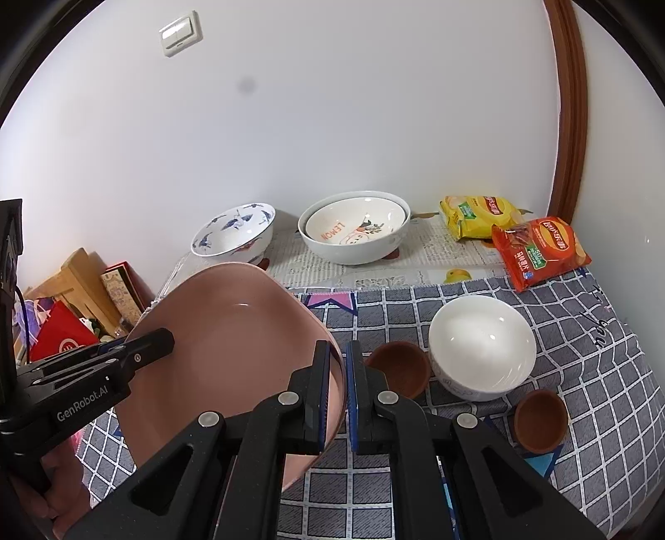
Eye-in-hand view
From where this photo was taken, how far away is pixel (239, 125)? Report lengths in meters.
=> About 0.419 m.
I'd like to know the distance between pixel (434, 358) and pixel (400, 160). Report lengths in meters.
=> About 0.402 m.
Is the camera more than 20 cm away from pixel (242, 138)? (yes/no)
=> Yes.
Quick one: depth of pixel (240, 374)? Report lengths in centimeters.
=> About 14.6 cm.
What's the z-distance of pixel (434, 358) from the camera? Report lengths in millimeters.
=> About 225 mm.
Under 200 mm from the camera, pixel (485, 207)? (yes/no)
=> No.
